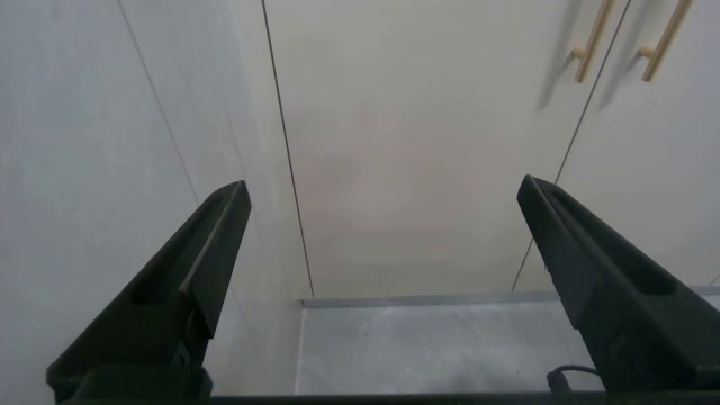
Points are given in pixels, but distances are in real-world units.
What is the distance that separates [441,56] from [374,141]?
0.442 ft

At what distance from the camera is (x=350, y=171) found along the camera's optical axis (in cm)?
52.4

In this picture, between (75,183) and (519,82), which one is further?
(519,82)

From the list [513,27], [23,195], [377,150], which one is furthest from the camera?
[377,150]

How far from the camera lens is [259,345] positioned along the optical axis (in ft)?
1.49

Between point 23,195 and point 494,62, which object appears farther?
point 494,62

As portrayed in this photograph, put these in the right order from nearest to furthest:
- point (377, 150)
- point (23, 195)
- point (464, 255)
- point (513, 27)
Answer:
point (23, 195)
point (513, 27)
point (377, 150)
point (464, 255)

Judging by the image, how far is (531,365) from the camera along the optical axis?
28.86 inches

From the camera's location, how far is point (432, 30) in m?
0.40

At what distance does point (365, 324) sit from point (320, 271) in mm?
197

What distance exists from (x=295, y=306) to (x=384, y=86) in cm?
45.1

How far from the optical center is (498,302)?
822 millimetres

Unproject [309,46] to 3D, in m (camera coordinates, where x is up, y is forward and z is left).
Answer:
(0.177, 0.402, 0.054)

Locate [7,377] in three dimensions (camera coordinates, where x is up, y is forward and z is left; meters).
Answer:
(-0.062, 0.131, 0.127)

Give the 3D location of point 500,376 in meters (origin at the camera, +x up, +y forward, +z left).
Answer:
(-0.337, 0.719, -0.280)

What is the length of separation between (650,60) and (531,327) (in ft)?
1.86

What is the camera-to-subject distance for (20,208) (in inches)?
5.36

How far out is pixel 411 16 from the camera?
15.23 inches

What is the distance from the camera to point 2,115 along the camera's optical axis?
131 mm

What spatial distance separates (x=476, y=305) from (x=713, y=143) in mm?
501

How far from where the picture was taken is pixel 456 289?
2.393 feet

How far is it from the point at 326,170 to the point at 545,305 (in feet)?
2.02

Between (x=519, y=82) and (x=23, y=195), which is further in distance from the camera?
(x=519, y=82)
